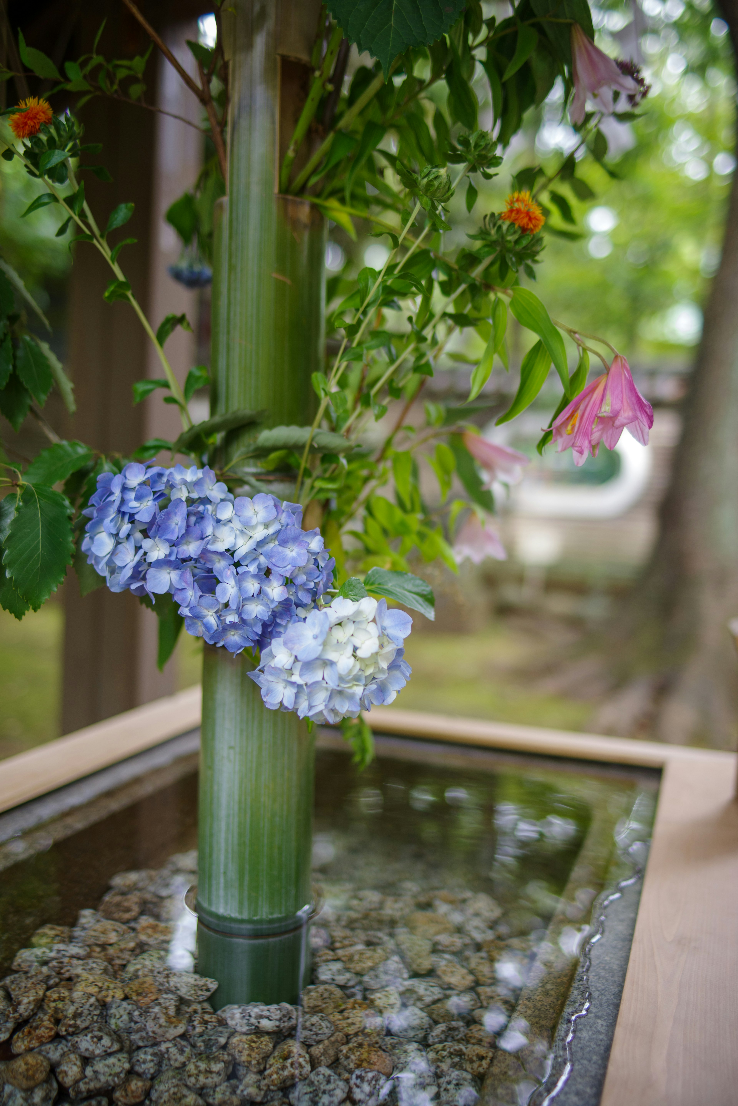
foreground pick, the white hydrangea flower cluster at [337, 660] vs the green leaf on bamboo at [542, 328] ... white hydrangea flower cluster
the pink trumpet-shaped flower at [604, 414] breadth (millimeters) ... 67
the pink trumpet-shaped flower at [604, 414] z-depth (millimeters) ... 810
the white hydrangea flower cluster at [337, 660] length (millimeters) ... 121
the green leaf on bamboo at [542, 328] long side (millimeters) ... 101
